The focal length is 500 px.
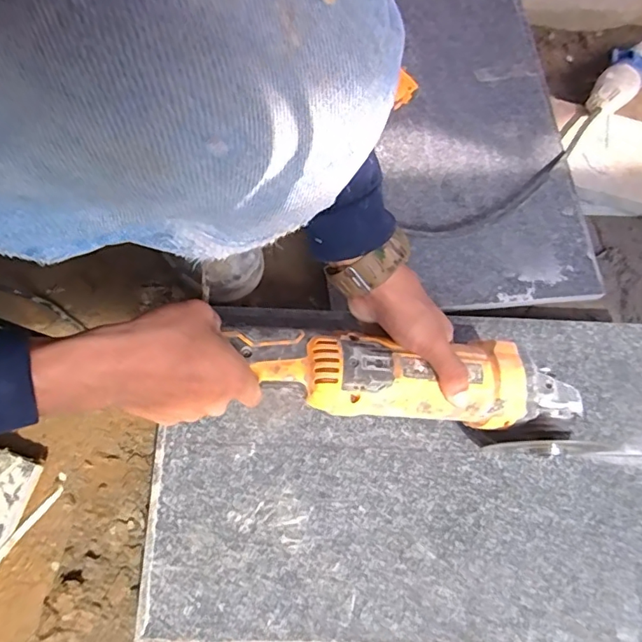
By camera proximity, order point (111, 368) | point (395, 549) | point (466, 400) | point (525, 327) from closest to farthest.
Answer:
point (111, 368) → point (466, 400) → point (395, 549) → point (525, 327)

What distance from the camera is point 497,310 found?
54.6cm

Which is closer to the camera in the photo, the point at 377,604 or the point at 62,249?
the point at 62,249

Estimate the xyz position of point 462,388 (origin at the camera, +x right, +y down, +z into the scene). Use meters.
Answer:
(0.108, 0.051, 0.395)

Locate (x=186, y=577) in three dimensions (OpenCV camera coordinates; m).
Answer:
(-0.113, 0.213, 0.417)

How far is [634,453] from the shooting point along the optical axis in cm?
48.8

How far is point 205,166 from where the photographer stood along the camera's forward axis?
0.118 meters

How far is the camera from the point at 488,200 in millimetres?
574

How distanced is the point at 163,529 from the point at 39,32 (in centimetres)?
41.4

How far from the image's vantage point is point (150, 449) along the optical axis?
0.489 m

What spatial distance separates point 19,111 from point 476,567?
0.467m

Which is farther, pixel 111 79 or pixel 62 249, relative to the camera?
pixel 62 249

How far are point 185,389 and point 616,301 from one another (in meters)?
0.511

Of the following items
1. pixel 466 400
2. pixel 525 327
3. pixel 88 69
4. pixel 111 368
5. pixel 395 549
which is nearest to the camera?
pixel 88 69

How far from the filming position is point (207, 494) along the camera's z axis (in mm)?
441

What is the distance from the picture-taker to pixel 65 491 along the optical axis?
469mm

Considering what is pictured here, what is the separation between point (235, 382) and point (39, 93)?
26.5cm

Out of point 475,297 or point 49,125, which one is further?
point 475,297

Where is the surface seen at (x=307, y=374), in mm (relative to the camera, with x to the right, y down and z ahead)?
(-12, 41, 388)

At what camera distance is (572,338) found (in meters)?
0.521

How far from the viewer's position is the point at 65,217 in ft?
0.483

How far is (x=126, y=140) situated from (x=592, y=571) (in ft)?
1.659

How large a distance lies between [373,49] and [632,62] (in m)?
0.698
